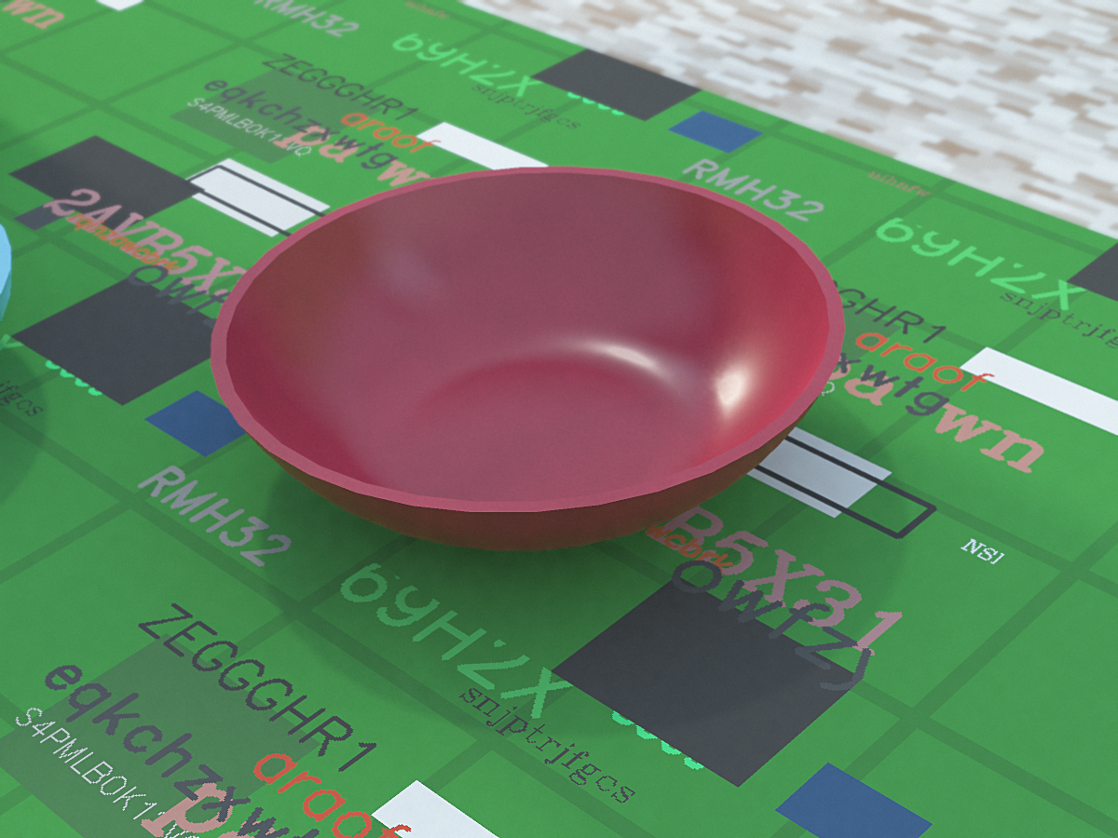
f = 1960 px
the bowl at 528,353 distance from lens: 43 centimetres
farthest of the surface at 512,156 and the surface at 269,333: The surface at 512,156
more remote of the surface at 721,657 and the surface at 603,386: The surface at 603,386
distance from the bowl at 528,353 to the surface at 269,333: 6 centimetres
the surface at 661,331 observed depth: 42 centimetres
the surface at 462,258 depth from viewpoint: 43 centimetres
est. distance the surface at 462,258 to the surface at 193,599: 11 centimetres
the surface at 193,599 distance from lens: 37 centimetres
